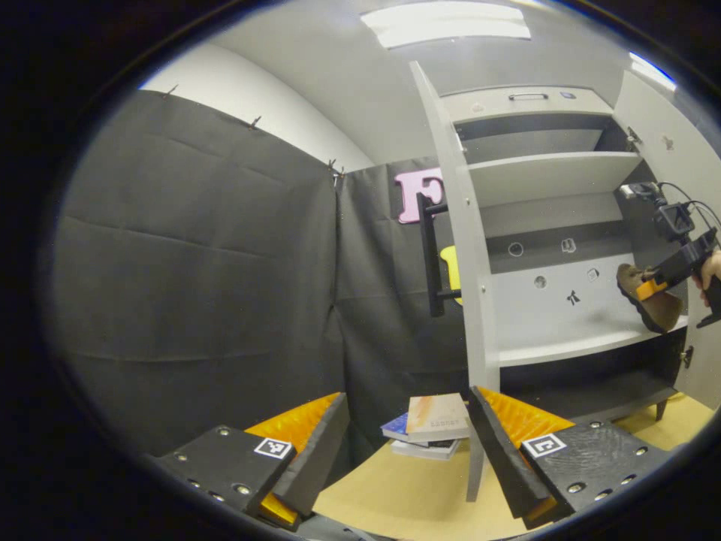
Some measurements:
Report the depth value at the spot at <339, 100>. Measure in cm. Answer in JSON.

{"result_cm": 217}

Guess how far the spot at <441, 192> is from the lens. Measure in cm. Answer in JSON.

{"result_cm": 126}

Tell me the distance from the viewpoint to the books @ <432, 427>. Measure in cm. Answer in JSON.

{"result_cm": 52}

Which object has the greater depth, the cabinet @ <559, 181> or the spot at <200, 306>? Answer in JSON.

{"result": "spot at <200, 306>"}

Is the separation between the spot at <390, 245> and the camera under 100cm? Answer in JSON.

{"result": false}

